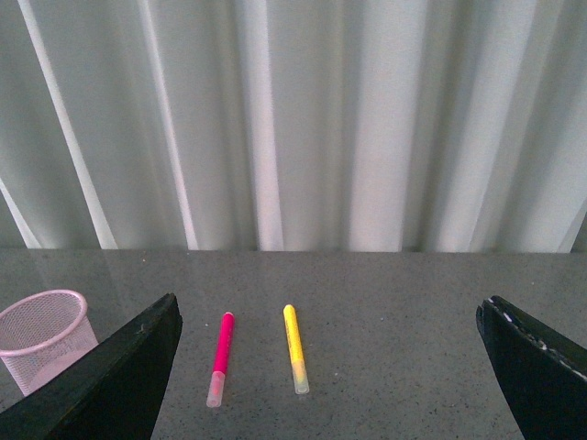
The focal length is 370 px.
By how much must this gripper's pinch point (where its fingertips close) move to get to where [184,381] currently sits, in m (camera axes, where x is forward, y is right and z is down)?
(0.314, -0.132, 0.157)

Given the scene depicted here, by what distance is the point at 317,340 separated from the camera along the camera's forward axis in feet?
1.520

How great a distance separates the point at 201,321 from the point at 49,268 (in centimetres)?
31.6

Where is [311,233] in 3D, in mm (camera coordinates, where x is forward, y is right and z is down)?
(656, 31, 16)

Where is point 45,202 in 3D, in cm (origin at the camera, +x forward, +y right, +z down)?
(63.6, -43.7, -3.9)

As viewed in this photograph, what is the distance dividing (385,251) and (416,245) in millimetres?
84

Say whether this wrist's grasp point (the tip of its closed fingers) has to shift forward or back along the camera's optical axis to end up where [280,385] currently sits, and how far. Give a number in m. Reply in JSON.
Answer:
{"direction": "forward", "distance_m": 0.307}

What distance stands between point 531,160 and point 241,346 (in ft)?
1.777

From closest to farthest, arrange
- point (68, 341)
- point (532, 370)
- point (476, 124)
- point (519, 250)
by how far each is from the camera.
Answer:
point (532, 370) → point (68, 341) → point (476, 124) → point (519, 250)

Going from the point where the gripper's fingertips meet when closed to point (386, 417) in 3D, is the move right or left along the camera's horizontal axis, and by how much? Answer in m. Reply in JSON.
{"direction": "right", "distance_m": 0.087}

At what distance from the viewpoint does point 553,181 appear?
0.574 metres

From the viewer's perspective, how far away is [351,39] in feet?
1.650

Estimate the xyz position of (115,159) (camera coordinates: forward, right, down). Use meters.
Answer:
(0.591, -0.291, -0.105)

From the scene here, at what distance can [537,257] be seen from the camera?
612 millimetres

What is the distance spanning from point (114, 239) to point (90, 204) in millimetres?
76

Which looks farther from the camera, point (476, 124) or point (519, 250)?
point (519, 250)

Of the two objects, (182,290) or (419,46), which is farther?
(182,290)

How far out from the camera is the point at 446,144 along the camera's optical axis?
22.71 inches

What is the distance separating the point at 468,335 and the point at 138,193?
0.564 metres

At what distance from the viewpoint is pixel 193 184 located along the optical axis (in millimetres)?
593

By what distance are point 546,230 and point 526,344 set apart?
655 millimetres

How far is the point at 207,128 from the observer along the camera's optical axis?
1.852 ft

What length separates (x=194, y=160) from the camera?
1.890 feet

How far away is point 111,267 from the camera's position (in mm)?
615

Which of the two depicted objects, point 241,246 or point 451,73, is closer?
point 451,73

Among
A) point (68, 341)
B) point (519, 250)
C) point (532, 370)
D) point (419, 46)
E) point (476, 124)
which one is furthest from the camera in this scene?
point (519, 250)

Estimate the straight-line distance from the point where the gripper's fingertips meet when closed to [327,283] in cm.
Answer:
47.2
